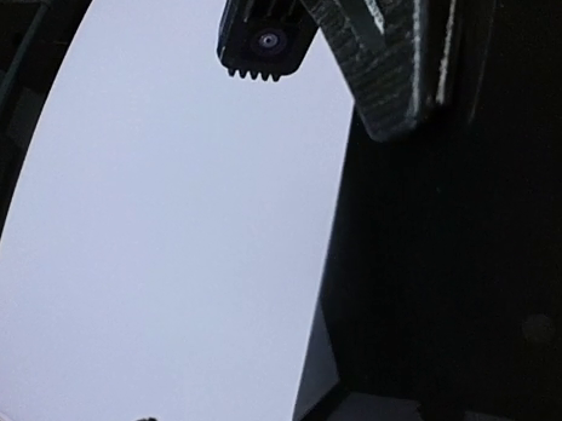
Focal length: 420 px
Estimate how far from the lens pixel (45, 309) is. (in mm)
651
What distance separates pixel (290, 35) from the camera? (in mm)
158
What is the distance between pixel (389, 276) and pixel (73, 78), measured point to point? (in mm)
814
Can you tell how far pixel (175, 405) is from the camera? (in mm)
601
How far into the scene is pixel (393, 99), counting from the camera? (in mm)
66
I need to know: is pixel (389, 276) nearer the camera than pixel (73, 78) is? Yes or no?
yes
Say the depth of pixel (9, 132). (in mm)
2307
What's the straight distance from pixel (393, 99) over to pixel (175, 405)? (in mm)
656
